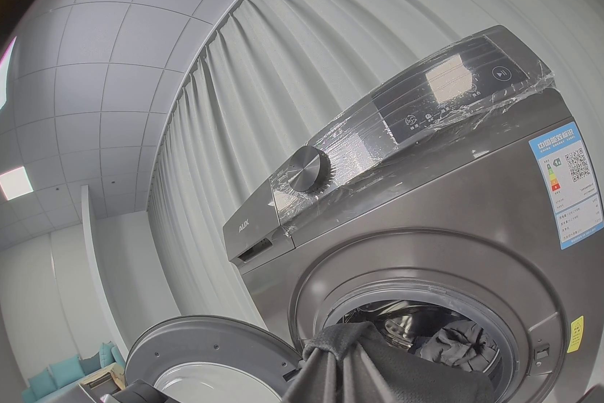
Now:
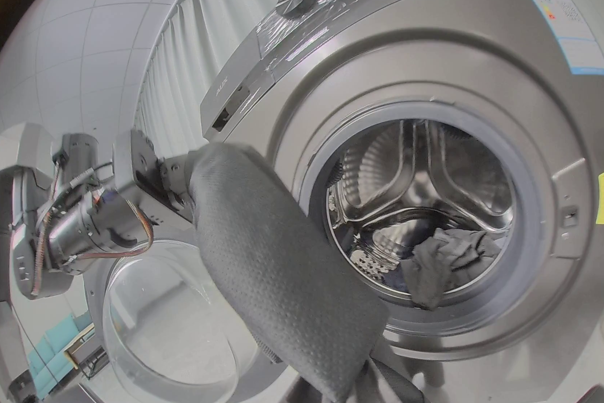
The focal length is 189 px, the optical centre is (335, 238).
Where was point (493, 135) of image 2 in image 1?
[475, 312]
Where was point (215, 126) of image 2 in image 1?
[241, 256]
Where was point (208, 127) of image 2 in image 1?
[234, 255]
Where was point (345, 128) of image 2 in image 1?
[357, 298]
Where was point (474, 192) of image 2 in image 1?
hidden
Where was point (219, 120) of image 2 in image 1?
[245, 253]
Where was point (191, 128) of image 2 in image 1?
[208, 204]
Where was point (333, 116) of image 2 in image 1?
[347, 283]
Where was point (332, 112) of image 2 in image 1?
[345, 280]
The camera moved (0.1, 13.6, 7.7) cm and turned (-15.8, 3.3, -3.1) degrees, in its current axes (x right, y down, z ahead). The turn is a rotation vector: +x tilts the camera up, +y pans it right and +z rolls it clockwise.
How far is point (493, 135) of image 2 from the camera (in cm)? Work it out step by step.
Same point in image 1: (475, 312)
Lens distortion: too large to triangulate
Estimated depth ≈ 12.8 cm
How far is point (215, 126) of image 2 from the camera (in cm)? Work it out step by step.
Same point in image 1: (241, 256)
Lens distortion: too large to triangulate
Estimated depth ≈ 28.0 cm
